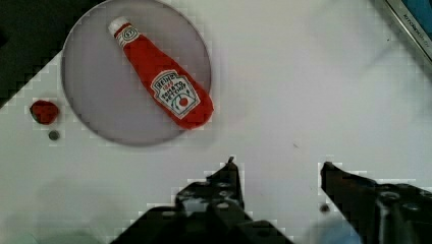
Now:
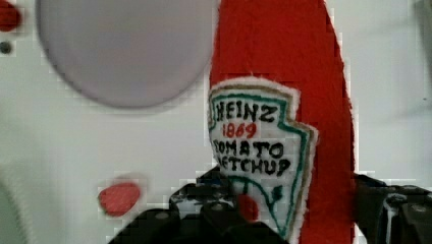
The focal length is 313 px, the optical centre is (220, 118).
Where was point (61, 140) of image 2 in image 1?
[93, 181]
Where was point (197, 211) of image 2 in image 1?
on the gripper
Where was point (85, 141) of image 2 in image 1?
[110, 174]
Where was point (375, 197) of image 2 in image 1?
on the gripper
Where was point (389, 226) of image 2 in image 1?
on the gripper
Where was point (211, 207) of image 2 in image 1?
on the gripper
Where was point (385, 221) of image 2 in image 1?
on the gripper
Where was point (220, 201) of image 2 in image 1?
on the gripper
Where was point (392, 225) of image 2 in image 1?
on the gripper
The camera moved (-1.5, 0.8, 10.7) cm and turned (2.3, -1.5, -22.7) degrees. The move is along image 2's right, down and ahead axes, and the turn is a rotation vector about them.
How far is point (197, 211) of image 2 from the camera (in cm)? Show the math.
Same point in image 1: it moves with the camera, so can't triangulate
Estimated depth ≈ 11.6 cm
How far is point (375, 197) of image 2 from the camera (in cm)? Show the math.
Same point in image 1: it moves with the camera, so can't triangulate
Estimated depth ≈ 12.8 cm
